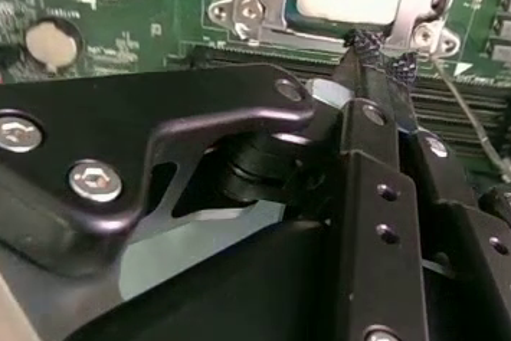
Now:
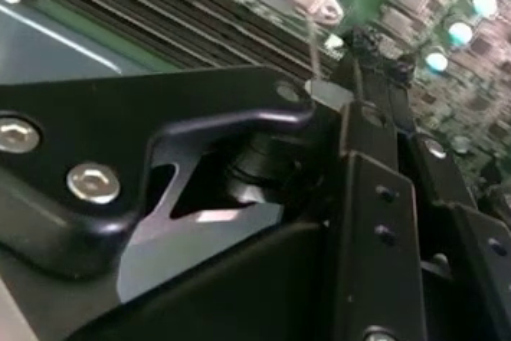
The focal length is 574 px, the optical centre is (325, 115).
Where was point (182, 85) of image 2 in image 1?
on the gripper
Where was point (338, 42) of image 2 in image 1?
[465, 67]
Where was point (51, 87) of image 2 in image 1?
on the gripper
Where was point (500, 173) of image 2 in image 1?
out of view
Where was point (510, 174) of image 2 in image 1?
out of view
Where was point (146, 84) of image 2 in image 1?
on the gripper
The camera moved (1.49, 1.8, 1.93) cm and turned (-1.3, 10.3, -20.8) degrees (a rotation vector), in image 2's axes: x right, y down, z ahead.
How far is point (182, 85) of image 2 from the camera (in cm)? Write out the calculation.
Match in image 1: it moves with the camera, so can't triangulate
Estimated depth: about 9.9 cm
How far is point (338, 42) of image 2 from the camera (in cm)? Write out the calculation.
Match in image 1: (465, 67)
Lens distortion: small
With the camera's turn undone = (465, 67) rotated by (1.3, -10.3, 20.8) degrees = (371, 89)
Disparity in y = 89 - 42 = 47 px
Pixels from centre = 89 - 115 = -26 px
Depth = (focal length * move down - pixels from centre * move ahead) / disparity = (574 * 1.8 - (-26) * 1.93) / 47 = (1033.2 - (-50.18)) / 47 = 1083.38 / 47 = 23.1 cm
